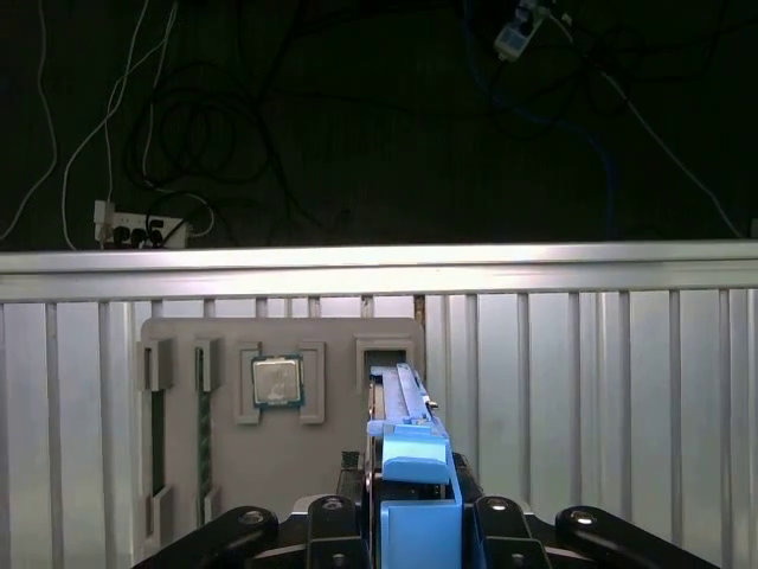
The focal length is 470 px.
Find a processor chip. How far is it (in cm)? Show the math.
Location: (278, 381)
Edge pixels: (276, 357), (278, 406)
Apparent size = sqrt((278 - 276)^2 + (406 - 357)^2) = 49 px
Actual size: about 3.5 cm
Distance from the camera = focal length * actual size / apparent size = 470 * 3.5 / 49 = 33.6 cm
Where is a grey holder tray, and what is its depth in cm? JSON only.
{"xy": [224, 344], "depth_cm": 34.4}
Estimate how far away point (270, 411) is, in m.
0.346
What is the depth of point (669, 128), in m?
1.211
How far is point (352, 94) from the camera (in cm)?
118.8
